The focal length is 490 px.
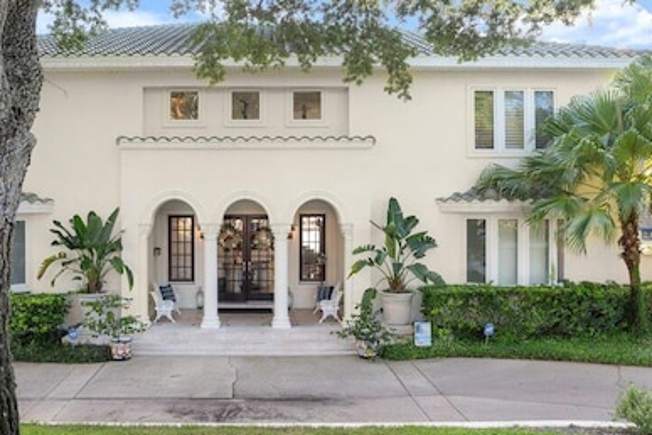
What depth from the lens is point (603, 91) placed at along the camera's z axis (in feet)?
42.0

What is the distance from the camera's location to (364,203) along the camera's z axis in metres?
12.8

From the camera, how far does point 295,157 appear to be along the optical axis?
489 inches

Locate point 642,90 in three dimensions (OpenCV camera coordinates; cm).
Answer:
(694, -287, 1233)

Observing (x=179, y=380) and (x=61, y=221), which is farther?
(x=61, y=221)

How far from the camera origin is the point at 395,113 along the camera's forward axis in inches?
521

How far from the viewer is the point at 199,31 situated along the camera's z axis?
27.6 feet

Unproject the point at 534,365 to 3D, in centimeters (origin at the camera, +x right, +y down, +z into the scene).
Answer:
(420, 304, 1107)

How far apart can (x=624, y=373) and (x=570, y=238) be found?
2.78 m

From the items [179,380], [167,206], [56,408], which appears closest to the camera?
[56,408]

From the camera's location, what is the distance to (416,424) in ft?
25.1

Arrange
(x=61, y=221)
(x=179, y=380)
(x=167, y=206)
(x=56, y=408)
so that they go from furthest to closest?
1. (x=167, y=206)
2. (x=61, y=221)
3. (x=179, y=380)
4. (x=56, y=408)

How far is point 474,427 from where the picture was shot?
7475mm

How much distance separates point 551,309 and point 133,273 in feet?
32.7

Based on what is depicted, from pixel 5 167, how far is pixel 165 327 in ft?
30.4

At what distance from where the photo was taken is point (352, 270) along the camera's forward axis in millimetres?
12139

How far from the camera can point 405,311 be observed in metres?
12.4

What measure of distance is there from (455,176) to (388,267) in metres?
3.00

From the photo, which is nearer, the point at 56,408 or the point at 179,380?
the point at 56,408

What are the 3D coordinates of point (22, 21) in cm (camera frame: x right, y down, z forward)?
(-265, -173, 392)

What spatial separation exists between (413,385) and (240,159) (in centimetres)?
647

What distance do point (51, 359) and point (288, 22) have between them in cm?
846
